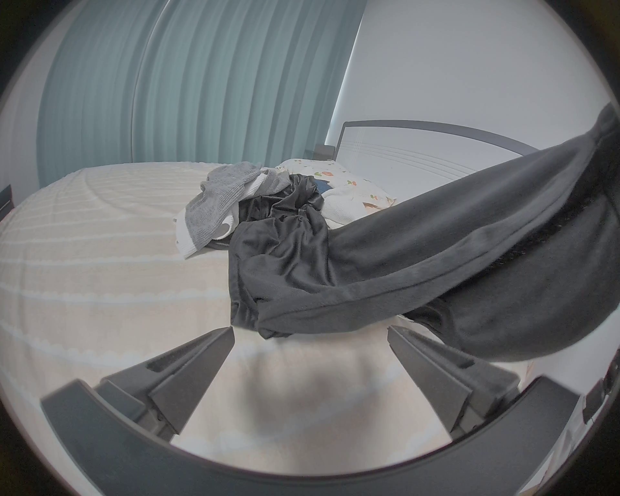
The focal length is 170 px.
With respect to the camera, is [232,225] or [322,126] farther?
[322,126]

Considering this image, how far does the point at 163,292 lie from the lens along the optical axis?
0.158 metres

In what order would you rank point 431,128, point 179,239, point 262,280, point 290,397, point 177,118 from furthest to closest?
point 177,118 → point 431,128 → point 179,239 → point 262,280 → point 290,397

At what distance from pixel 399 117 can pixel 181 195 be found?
3.322 ft

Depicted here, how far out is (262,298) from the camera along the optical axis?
176 mm

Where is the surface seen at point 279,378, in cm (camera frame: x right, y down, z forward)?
(-2.7, 11.6, 12.5)

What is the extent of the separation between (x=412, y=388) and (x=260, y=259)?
0.236 m

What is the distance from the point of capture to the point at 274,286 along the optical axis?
180 mm

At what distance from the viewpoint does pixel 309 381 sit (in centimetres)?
12.8

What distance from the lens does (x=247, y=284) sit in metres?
0.183

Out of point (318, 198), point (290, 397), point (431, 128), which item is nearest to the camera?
point (290, 397)

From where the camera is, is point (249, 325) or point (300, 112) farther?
point (300, 112)

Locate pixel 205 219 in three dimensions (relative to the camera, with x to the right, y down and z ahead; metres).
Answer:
(-0.166, -0.045, 0.238)

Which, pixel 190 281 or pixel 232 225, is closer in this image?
pixel 190 281

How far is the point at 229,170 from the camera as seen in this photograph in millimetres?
300

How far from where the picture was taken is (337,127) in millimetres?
1206

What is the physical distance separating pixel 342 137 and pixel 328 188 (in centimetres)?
99.6

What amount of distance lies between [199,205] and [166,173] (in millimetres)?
567

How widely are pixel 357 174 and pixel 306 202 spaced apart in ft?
2.446

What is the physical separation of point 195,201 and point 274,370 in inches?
13.10

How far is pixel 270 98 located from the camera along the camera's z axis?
1051 mm

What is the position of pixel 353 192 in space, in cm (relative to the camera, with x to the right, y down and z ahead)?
(11.2, -14.2, 41.1)

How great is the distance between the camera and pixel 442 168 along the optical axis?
495 mm
